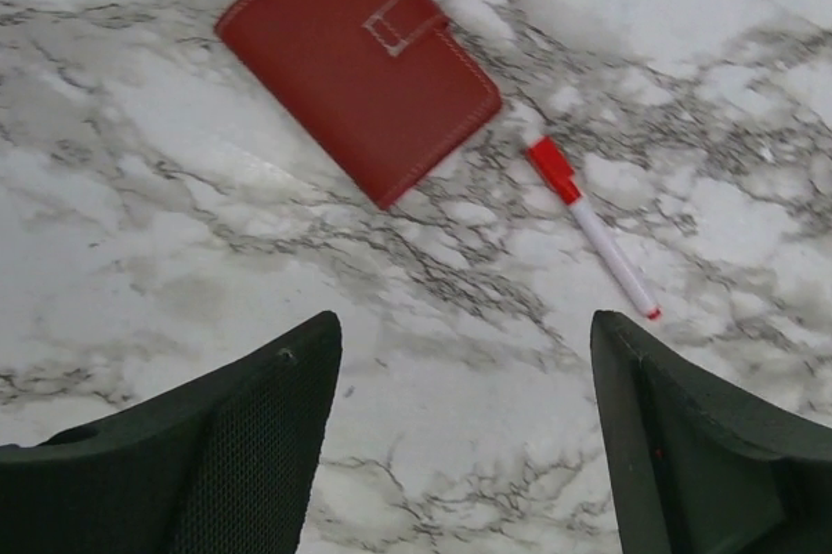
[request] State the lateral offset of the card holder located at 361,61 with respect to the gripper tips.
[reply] Close to 4.8cm to the left.
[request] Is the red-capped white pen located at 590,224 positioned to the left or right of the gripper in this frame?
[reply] right
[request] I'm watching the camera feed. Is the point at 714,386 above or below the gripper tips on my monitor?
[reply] In the image, the point at 714,386 is below the gripper tips.
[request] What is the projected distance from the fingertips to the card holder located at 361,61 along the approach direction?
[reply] I'd say 14.0cm.
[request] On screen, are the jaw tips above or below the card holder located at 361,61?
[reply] The jaw tips appear below the card holder located at 361,61 in the photo.
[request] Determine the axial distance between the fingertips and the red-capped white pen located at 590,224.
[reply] Around 11.1cm to go.
